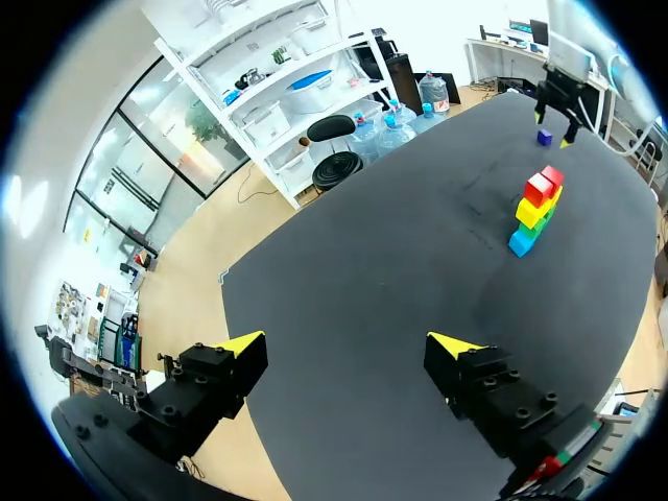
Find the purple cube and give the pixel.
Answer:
(545, 137)

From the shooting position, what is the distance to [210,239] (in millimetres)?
2141

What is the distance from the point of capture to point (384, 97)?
1462 millimetres

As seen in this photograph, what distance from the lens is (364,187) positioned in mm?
457

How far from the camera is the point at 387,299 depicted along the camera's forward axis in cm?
32.2

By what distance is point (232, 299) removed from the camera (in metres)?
0.451

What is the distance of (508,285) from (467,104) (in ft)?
7.677

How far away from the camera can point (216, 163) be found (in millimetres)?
2574

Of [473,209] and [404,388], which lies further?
[473,209]

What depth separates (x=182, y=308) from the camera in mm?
1796

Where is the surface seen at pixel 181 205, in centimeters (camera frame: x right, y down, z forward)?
(-252.9, -78.0, 265.7)

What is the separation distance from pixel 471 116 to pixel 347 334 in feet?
2.111

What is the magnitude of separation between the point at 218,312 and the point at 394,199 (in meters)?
1.699

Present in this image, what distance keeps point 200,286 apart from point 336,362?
2.063 metres

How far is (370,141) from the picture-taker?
4.155ft

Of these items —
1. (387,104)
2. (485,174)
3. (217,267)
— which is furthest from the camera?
(217,267)

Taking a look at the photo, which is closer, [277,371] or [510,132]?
[277,371]

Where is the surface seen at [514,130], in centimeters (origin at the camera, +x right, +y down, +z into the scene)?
(44.5, -32.6, 37.5)
